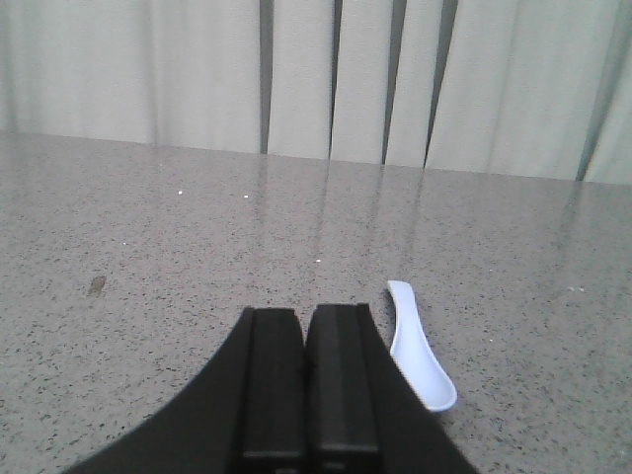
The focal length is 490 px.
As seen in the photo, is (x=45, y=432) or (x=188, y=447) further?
(x=45, y=432)

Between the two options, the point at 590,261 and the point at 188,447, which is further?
the point at 590,261

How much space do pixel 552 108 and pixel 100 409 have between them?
686 millimetres

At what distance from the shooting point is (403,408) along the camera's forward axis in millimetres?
78

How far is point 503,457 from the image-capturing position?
9.63 inches

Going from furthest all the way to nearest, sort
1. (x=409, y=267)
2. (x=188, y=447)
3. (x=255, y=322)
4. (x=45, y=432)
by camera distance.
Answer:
1. (x=409, y=267)
2. (x=45, y=432)
3. (x=255, y=322)
4. (x=188, y=447)

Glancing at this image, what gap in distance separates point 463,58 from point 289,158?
0.275 meters

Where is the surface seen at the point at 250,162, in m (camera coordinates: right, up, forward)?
(-0.077, 0.077, 0.685)

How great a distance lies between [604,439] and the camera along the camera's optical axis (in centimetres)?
26.0

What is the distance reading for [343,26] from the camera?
0.659 metres

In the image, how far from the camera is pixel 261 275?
0.391 metres

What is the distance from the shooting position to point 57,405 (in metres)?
0.252

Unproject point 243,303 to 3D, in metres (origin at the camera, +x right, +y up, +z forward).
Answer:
(-0.044, -0.062, 0.351)

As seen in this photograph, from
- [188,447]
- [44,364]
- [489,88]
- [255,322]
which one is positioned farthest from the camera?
[489,88]

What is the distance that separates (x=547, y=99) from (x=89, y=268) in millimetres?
635

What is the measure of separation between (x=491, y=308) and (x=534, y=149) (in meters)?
0.433

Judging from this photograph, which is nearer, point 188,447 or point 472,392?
point 188,447

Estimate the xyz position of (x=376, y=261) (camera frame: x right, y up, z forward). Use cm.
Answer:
(6.3, -3.9, 43.1)

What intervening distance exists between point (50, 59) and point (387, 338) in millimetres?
646

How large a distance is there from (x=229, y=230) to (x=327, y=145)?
30.4 centimetres

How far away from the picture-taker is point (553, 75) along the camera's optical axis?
2.251 ft

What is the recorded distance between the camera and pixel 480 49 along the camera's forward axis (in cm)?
66.5

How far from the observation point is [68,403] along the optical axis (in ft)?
0.831
